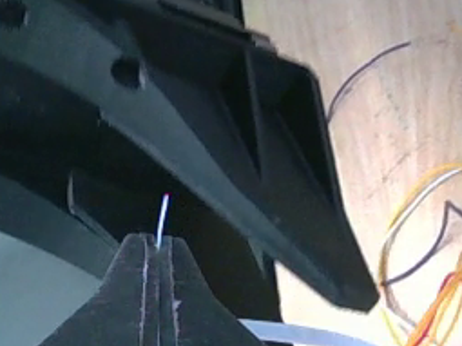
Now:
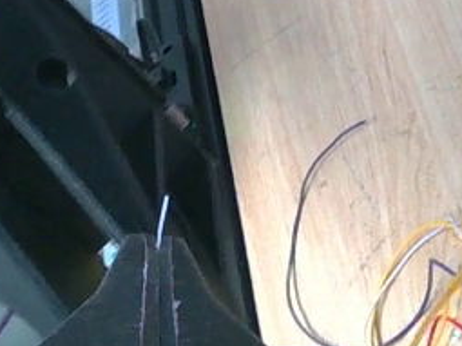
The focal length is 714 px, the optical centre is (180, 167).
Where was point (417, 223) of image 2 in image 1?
[447, 137]
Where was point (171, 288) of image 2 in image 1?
on the gripper
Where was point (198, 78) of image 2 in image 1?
out of view
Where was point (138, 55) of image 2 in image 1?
out of view
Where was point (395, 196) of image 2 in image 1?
[426, 107]
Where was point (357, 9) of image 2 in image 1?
out of view
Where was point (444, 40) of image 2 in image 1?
out of view
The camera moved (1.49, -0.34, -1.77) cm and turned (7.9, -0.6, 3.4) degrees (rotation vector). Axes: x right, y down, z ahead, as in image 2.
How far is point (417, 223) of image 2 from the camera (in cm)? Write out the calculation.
Same point in image 1: (447, 137)
Lens distortion: small
Without the rotation = (447, 137) rotated by (-7.9, 0.6, -3.4) degrees = (457, 220)
Disparity in x = 457 - 417 = 40 px
Pixels from centre = 457 - 180 = 277 px
Depth = (focal length * move right - pixels from centre * move ahead) / disparity = (714 * 1.49 - 277 * (-1.77)) / 40 = (1063.86 - (-490.29)) / 40 = 1554.15 / 40 = 38.9 cm
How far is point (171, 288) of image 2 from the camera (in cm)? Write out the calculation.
Same point in image 1: it moves with the camera, so can't triangulate
Depth by eye ~ 11.0 cm
